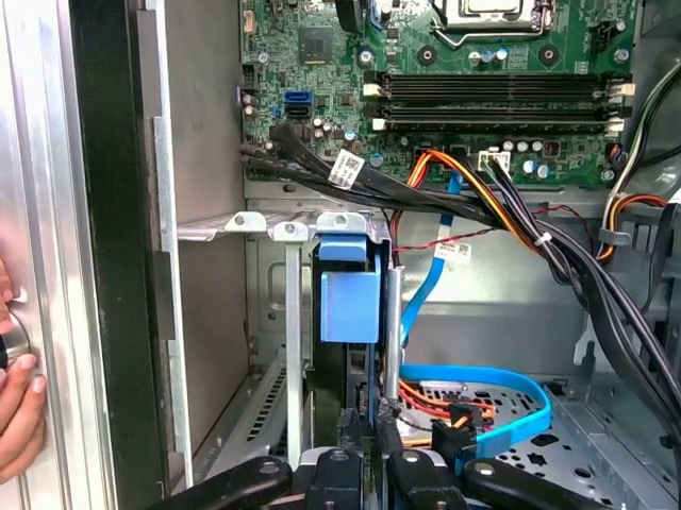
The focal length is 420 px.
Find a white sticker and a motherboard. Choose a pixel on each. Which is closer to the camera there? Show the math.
White sticker: at (346, 169), depth ≈ 21.3 cm
Motherboard: at (516, 82), depth ≈ 25.9 cm
Depths: 21.3 < 25.9
Closer to the camera: white sticker
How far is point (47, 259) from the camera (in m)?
0.33
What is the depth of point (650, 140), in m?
0.27
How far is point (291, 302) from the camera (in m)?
0.16
